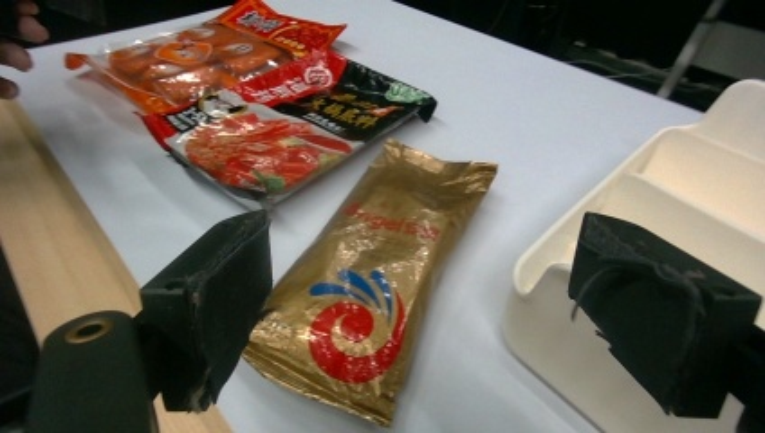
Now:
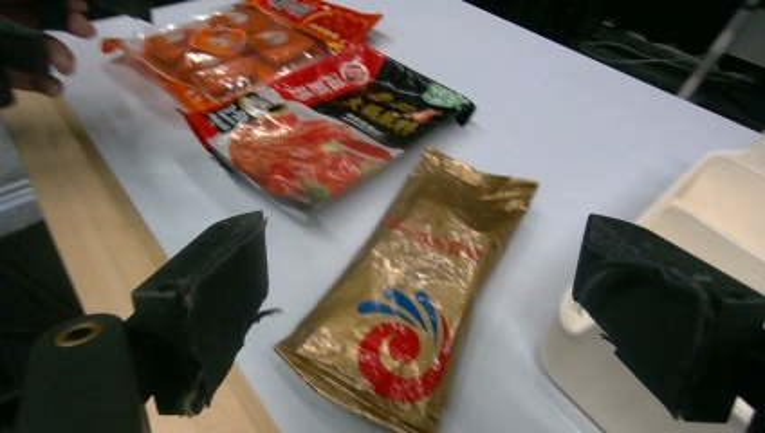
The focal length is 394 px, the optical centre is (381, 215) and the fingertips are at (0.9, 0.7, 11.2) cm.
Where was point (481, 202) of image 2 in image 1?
[441, 187]
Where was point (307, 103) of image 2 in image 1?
[268, 105]
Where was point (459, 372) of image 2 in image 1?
[416, 349]
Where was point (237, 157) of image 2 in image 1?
[193, 154]
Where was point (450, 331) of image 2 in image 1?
[405, 307]
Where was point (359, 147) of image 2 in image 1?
[319, 140]
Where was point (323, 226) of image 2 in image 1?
[280, 215]
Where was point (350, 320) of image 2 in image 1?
[302, 302]
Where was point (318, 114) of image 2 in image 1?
[279, 114]
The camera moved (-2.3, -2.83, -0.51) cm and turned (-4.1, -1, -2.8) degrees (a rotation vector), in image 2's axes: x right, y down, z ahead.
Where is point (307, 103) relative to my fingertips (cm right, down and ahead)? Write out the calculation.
In image 1: (268, 105)
Lens distortion: small
With the camera's turn undone = (268, 105) rotated by (4.1, 1, 2.8) degrees = (279, 69)
Disparity in y = 69 - 103 = -34 px
Pixels from centre = 69 - 215 = -146 px
Depth = (focal length * move down - pixels from centre * move ahead) / disparity = (394 * (-2.83) - (-146) * (-0.51)) / (-34) = (-1115.02 - 74.46) / (-34) = -1189.48 / (-34) = 35.0 cm
Right of the camera = (x - centre x) * depth / focal length = (307 - 381) * 35.0 / 394 = -6.6 cm
Down from the camera = (y - centre y) * depth / focal length = (103 - 215) * 35.0 / 394 = -9.9 cm
From the fingertips = (right, down, depth) - fingertips = (-6.6, -9.9, 35.0) - (0.9, 0.7, 11.2) = (-7.5, -10.6, 23.8) cm
Would the fingertips close on that exact spot? no
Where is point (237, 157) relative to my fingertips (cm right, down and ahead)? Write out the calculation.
In image 1: (193, 154)
Lens distortion: small
With the camera's turn undone = (193, 154) rotated by (4.1, 1, 2.8) degrees = (203, 116)
Disparity in y = 116 - 157 = -41 px
Pixels from centre = 116 - 215 = -99 px
Depth = (focal length * move down - pixels from centre * move ahead) / disparity = (394 * (-2.83) - (-99) * (-0.51)) / (-41) = (-1115.02 - 50.49) / (-41) = -1165.51 / (-41) = 28.4 cm
Right of the camera = (x - centre x) * depth / focal length = (237 - 381) * 28.4 / 394 = -10.4 cm
Down from the camera = (y - centre y) * depth / focal length = (157 - 215) * 28.4 / 394 = -4.2 cm
From the fingertips = (right, down, depth) - fingertips = (-10.4, -4.2, 28.4) - (0.9, 0.7, 11.2) = (-11.3, -4.9, 17.2) cm
Would the fingertips close on that exact spot? no
